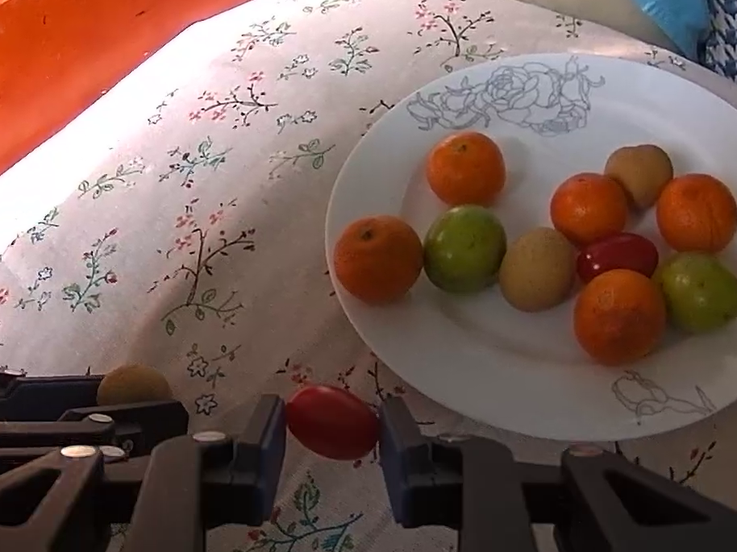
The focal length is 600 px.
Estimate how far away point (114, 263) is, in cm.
29.4
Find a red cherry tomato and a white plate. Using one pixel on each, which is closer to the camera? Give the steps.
Red cherry tomato: at (330, 420), depth ≈ 13.9 cm
White plate: at (509, 369), depth ≈ 19.3 cm
Comparison: 13.9 < 19.3
Answer: red cherry tomato
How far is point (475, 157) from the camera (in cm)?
23.3
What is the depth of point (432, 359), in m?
0.201
